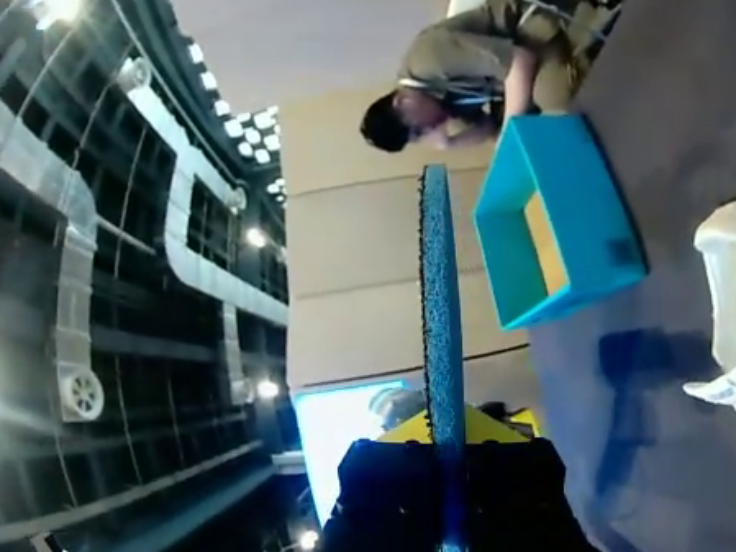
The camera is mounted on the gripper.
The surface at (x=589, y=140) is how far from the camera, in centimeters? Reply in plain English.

From where the picture was taken, the surface at (x=589, y=140) is about 44.9 cm away.

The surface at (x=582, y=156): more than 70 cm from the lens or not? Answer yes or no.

No

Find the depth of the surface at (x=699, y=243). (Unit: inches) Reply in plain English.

The distance between the lens and the surface at (x=699, y=243) is 6.9 in.

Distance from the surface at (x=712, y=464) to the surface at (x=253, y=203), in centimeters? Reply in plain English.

The surface at (x=712, y=464) lies at a distance from the surface at (x=253, y=203) of about 666.7 cm.

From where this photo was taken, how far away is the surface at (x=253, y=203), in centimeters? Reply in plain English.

In camera coordinates, the surface at (x=253, y=203) has a depth of 615.0 cm.

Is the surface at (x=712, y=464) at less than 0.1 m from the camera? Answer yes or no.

No

